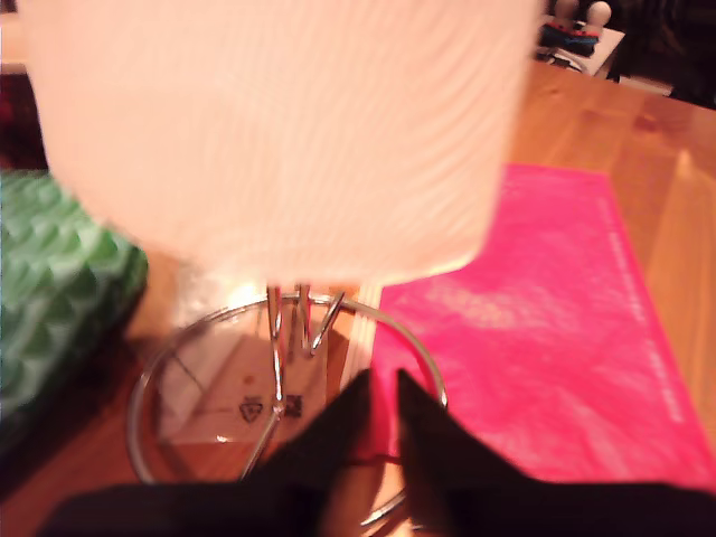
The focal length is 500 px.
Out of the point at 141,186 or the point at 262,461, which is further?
the point at 262,461

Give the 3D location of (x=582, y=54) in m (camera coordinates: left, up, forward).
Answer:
(-0.668, 0.680, 1.569)

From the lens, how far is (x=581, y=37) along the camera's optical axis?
5.249ft

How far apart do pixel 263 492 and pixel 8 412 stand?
167mm

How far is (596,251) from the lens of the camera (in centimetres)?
32.7

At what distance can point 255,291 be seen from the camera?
27.6cm

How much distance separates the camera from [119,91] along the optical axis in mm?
109

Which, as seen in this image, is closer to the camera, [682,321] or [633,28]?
[682,321]

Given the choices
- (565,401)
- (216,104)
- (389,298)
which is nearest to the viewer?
(216,104)

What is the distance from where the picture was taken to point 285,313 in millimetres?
267

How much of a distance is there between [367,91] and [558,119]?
421 mm

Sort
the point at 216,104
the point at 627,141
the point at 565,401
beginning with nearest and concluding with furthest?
the point at 216,104 → the point at 565,401 → the point at 627,141

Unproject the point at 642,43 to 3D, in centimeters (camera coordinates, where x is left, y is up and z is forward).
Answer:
(-121.5, 101.7, 222.7)

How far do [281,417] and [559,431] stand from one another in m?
0.126

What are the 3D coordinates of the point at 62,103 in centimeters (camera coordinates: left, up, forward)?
(7.0, 3.9, 11.6)

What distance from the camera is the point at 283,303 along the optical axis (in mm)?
272

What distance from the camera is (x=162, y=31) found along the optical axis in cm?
10.0

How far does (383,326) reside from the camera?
267mm

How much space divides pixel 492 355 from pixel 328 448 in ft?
0.601

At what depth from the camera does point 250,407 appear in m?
0.227

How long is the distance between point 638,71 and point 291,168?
109.44 inches

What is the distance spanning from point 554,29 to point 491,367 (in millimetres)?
1702

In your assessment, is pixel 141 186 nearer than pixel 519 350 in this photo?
Yes
